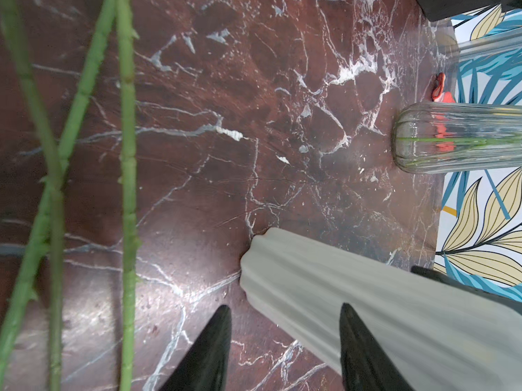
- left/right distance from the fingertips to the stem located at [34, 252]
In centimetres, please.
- Left by 10.2 centimeters.
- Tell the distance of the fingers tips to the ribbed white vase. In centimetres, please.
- About 6.7 centimeters.
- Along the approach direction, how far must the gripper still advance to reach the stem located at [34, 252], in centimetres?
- About 1.1 centimeters.
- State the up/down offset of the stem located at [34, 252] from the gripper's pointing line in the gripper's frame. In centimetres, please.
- Up by 2.0 centimeters.
